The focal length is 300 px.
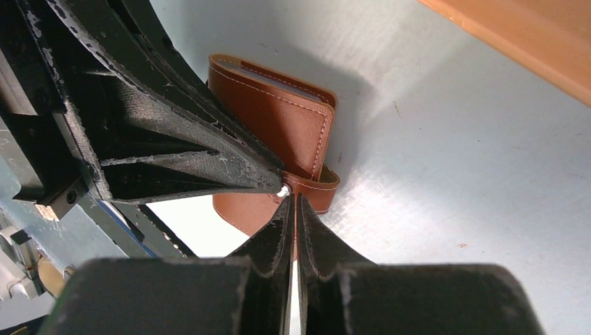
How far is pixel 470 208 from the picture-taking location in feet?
0.46

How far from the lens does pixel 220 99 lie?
15.1 cm

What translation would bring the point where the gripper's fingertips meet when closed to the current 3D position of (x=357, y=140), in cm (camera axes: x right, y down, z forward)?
(3.2, -3.0, 0.3)

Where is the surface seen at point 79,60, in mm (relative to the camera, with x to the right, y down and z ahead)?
(-80, -39, 108)

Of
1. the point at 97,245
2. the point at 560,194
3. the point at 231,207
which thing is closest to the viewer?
the point at 560,194

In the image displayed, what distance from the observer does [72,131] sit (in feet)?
0.38

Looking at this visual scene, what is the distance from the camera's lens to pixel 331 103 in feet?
0.48

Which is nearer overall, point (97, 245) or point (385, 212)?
point (385, 212)

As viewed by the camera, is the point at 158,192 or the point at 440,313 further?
the point at 158,192

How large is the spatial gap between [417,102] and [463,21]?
0.192ft

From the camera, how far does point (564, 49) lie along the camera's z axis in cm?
9.6

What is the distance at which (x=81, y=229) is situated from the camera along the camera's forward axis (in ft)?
1.45

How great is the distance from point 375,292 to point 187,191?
130 millimetres

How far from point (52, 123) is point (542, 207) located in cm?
20.3

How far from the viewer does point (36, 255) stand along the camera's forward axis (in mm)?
732

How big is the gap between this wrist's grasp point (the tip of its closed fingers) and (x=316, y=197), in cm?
1.1

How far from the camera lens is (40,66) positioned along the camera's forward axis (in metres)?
0.10

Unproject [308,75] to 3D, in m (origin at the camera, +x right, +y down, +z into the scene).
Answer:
(0.005, -0.045, 0.149)

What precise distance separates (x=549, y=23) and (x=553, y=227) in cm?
8.3

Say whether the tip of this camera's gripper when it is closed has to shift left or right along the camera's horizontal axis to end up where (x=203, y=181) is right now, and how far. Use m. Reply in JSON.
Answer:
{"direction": "left", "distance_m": 0.045}

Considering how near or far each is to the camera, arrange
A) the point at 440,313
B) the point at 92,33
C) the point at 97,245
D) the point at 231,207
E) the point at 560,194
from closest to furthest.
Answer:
1. the point at 440,313
2. the point at 92,33
3. the point at 560,194
4. the point at 231,207
5. the point at 97,245

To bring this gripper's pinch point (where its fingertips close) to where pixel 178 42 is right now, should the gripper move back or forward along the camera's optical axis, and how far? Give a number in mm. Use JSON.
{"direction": "forward", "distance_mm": 31}

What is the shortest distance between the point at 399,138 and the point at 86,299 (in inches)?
5.25

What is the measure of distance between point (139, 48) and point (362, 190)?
123 millimetres

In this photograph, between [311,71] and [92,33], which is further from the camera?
[311,71]

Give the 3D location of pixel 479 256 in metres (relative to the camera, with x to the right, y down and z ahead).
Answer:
(0.091, 0.044, 0.149)

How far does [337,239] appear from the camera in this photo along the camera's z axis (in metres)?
0.09
